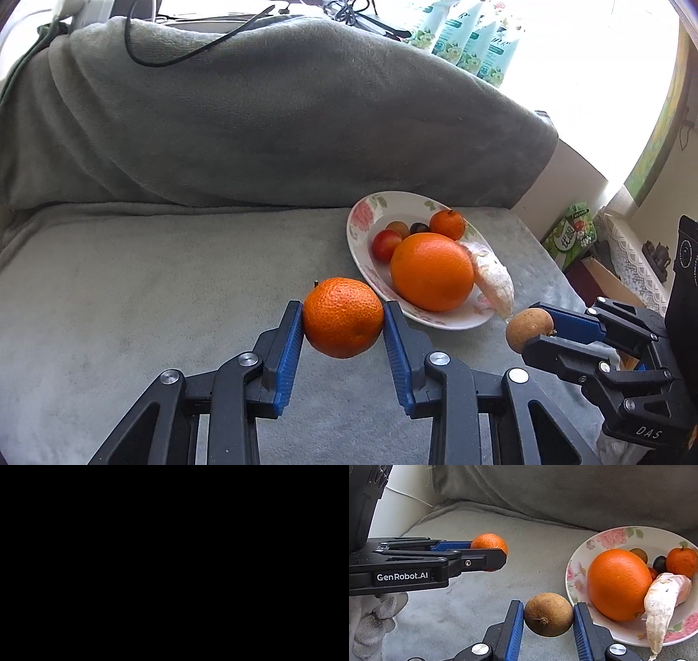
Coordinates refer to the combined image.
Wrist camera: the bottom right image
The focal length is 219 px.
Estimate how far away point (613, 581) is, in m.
0.186
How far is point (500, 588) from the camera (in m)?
0.278
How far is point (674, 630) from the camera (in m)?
0.169
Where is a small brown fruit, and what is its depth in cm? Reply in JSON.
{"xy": [548, 614], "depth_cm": 10.9}
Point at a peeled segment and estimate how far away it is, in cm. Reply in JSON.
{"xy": [663, 605], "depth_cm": 14.7}
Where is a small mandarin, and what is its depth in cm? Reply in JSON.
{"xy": [681, 561], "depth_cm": 20.3}
